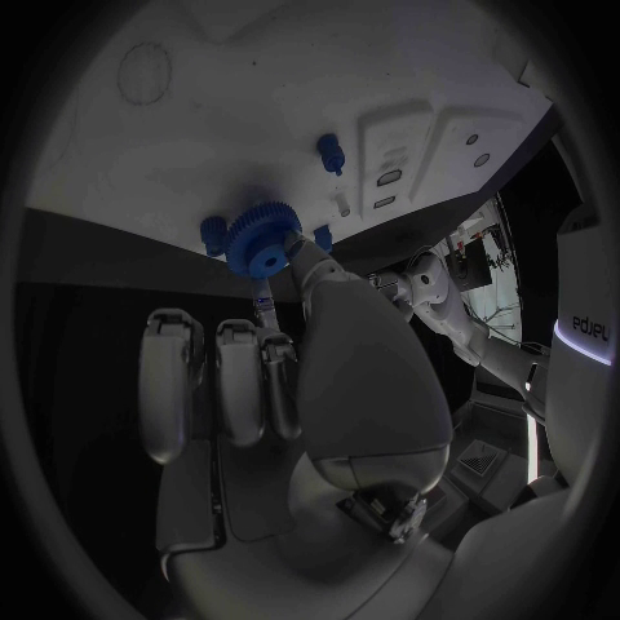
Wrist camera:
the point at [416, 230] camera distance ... 308 mm
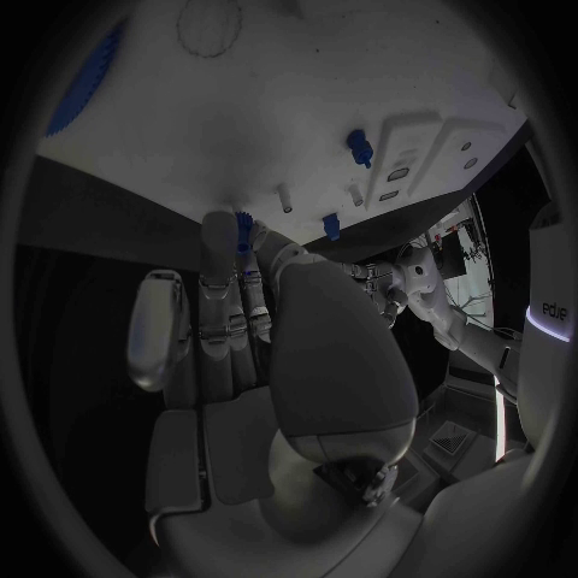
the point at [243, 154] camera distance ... 85 mm
